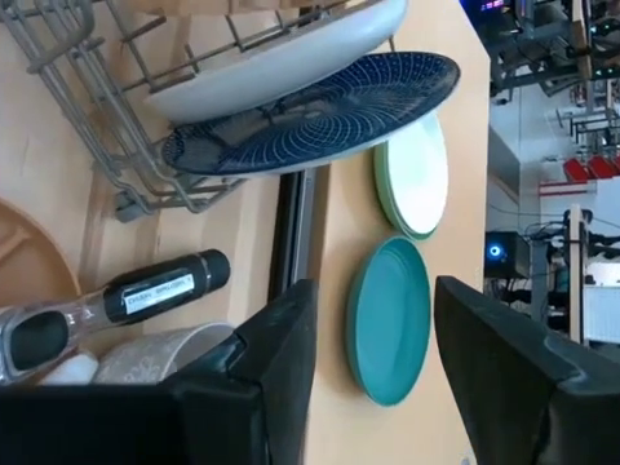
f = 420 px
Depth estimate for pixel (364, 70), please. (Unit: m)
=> about 0.301 meters
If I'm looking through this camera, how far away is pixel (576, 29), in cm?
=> about 243.5 centimeters
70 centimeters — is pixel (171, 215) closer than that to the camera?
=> yep
